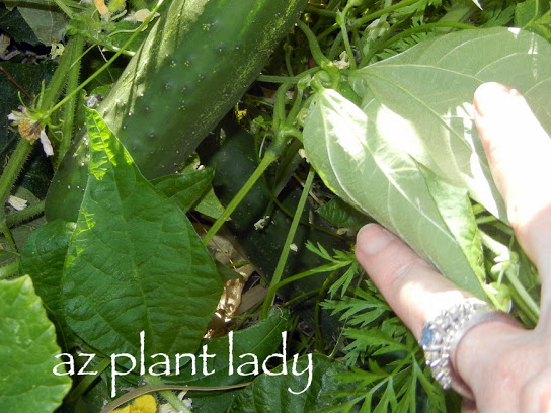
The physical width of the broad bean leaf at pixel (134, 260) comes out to 2.4 inches.
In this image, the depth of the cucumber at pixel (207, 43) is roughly 16.4 inches.
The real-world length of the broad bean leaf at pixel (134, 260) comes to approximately 4.1 inches.
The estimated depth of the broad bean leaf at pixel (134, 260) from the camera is 16.1 inches.
